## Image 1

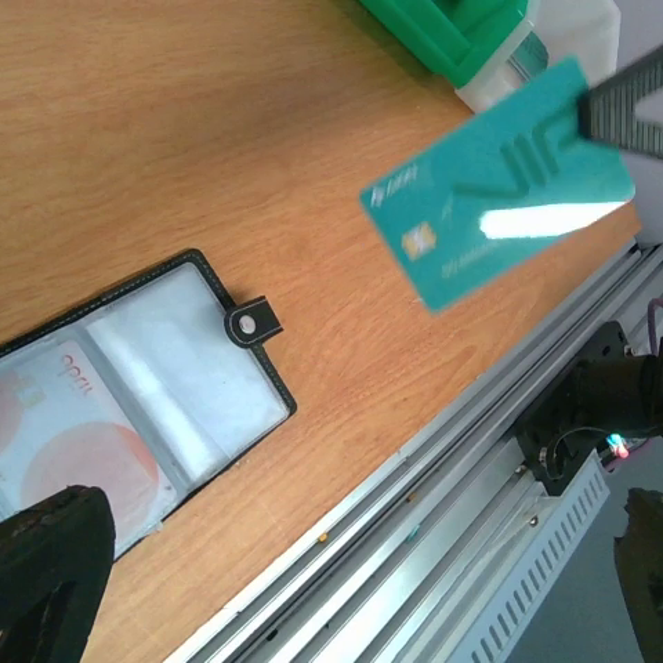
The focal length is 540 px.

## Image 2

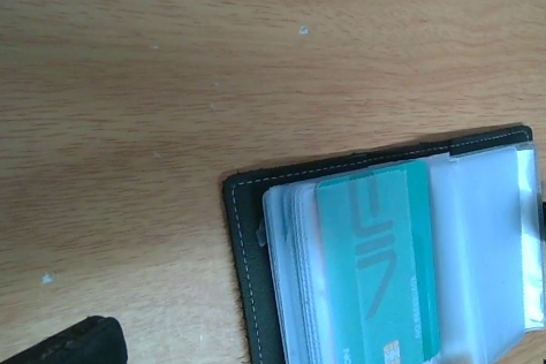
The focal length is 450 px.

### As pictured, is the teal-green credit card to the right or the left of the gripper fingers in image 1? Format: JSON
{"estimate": "right"}

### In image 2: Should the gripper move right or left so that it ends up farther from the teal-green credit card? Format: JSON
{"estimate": "left"}

